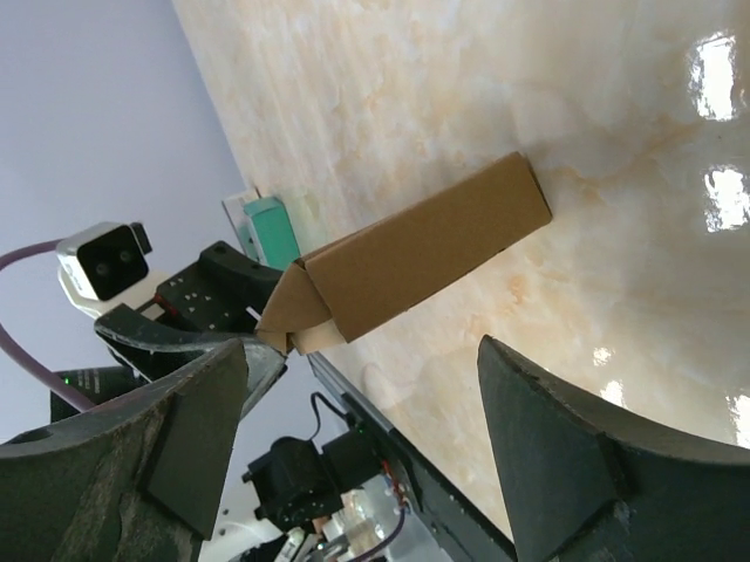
### From the fingertips, how far forward (along the gripper axis) is the box located at 347,287? Tell me briefly.
12 mm along the approach axis.

### Which side of the fingers is the box located at 347,287 on, and how far over? Tell me briefly.
Probably 5 mm left.

